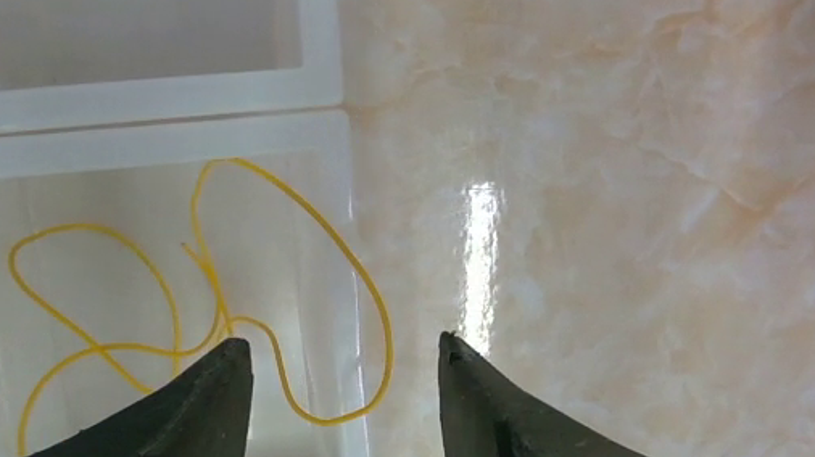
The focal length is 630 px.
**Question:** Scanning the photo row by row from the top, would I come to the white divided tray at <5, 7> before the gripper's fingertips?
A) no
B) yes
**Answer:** B) yes

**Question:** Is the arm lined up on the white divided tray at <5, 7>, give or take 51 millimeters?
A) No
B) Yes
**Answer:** A) No

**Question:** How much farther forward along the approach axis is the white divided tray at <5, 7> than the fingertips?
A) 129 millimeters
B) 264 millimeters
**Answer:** A) 129 millimeters

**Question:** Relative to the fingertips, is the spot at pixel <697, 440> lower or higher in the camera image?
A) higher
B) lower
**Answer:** B) lower

